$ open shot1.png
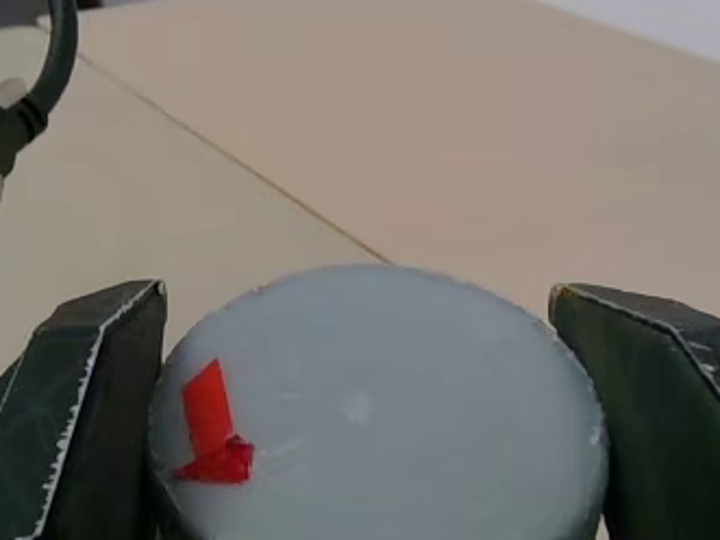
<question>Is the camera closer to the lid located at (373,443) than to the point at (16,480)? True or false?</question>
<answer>false</answer>
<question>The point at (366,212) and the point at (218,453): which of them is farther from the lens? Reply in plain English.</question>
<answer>The point at (366,212) sits farther back.</answer>
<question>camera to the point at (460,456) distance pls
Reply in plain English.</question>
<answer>3.2 inches.</answer>
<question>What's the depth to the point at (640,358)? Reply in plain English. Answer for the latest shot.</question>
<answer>The depth is 3.3 inches.</answer>
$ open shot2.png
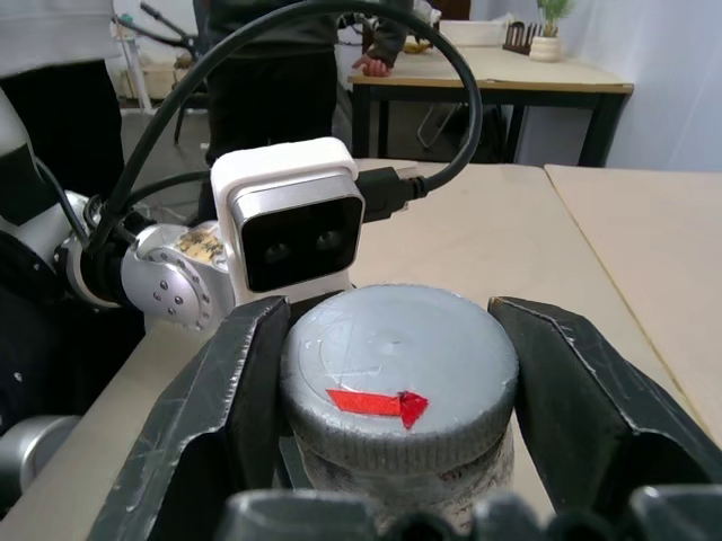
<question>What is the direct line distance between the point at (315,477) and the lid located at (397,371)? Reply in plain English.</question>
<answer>Just about 1.0 inches.</answer>
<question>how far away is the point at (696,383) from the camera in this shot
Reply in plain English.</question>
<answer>It's 12.0 inches away.</answer>
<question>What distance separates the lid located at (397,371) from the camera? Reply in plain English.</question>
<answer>3.2 inches.</answer>
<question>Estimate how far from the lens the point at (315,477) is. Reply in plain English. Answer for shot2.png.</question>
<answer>3.3 inches or so.</answer>
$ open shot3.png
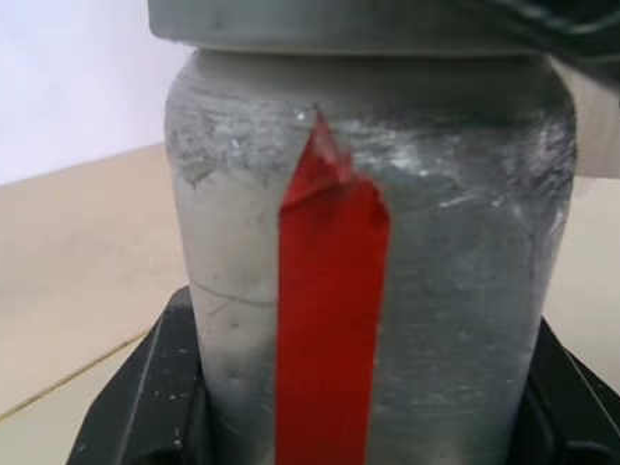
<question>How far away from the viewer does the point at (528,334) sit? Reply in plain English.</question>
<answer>Roughly 2.4 inches.</answer>
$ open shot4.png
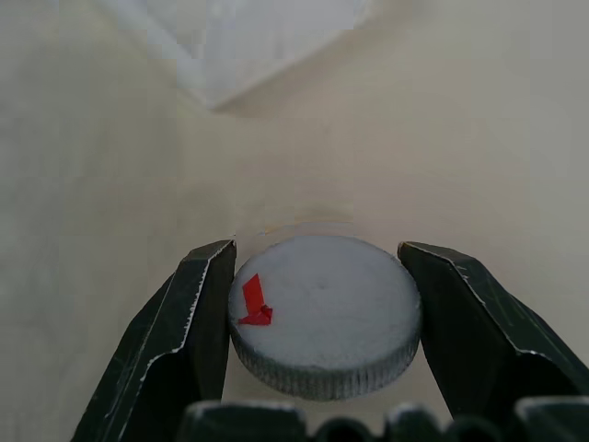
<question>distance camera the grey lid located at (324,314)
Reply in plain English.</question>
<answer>3.1 inches from the camera.</answer>
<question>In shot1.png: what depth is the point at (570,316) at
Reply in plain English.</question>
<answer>The point at (570,316) sits about 3.9 inches away.</answer>
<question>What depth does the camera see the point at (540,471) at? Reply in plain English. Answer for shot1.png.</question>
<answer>The depth is 3.2 inches.</answer>
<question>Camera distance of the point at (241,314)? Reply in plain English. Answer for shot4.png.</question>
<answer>3.2 inches from the camera.</answer>
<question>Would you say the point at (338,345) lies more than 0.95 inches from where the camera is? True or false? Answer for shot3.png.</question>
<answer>true</answer>
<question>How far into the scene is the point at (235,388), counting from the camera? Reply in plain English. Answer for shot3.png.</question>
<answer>I'd estimate 2.4 inches.</answer>
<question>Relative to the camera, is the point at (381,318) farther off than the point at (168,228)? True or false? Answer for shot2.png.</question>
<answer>false</answer>
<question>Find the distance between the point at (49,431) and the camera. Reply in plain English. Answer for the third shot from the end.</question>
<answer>Looks like 11.3 inches.</answer>
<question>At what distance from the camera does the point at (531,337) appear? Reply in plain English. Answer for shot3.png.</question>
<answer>About 2.4 inches from the camera.</answer>
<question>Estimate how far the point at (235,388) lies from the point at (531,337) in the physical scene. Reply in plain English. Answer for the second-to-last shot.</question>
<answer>Best guess: 1.3 inches.</answer>
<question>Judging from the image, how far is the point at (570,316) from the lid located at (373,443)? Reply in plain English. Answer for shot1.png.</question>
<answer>Straight line: 1.2 inches.</answer>
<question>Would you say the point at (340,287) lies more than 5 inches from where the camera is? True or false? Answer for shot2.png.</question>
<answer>true</answer>
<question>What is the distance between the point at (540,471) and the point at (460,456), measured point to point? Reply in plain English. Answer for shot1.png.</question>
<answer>Around 0.3 inches, point to point.</answer>
